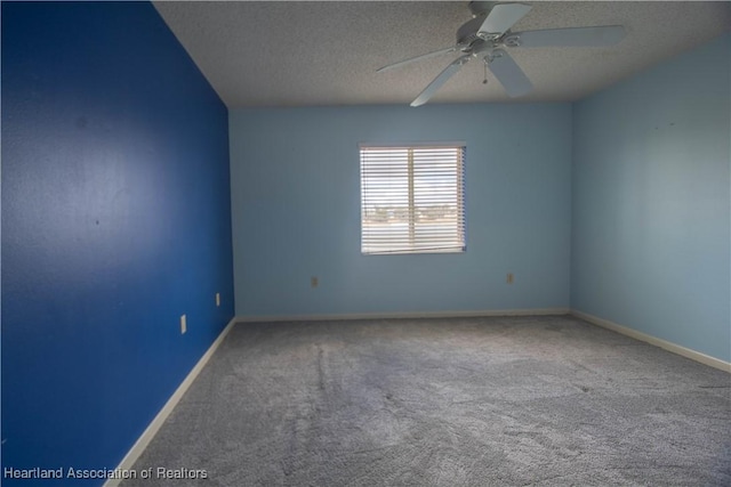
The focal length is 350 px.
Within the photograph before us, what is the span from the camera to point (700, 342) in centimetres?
265

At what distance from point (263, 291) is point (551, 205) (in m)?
3.43

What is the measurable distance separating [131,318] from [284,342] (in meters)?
1.72

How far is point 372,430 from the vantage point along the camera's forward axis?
1.83 m

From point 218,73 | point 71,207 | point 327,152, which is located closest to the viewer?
point 71,207

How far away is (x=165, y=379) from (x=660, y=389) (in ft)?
10.1

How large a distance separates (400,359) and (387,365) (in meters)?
0.15

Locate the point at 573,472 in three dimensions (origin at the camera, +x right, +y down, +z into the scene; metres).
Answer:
(0.91, 1.00, 1.52)

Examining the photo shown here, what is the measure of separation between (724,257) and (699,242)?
19 centimetres

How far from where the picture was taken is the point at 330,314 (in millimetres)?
3934

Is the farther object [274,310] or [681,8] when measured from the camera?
[274,310]

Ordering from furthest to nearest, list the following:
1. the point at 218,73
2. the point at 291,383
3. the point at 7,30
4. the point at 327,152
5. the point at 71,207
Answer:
the point at 327,152 → the point at 218,73 → the point at 291,383 → the point at 71,207 → the point at 7,30

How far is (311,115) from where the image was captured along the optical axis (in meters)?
3.82

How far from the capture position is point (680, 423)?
186cm

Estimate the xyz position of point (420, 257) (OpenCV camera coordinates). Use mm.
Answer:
(634, 157, 3969)

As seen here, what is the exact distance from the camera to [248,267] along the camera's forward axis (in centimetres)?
387

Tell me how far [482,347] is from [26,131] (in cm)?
310

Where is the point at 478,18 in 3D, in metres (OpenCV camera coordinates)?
(0.58, -1.16, 1.79)

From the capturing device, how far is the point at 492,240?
4.00 m

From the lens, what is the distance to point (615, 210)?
341 cm

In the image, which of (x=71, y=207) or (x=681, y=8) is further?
(x=681, y=8)

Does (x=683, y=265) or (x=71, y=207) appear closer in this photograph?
(x=71, y=207)

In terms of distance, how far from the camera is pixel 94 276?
4.45 feet
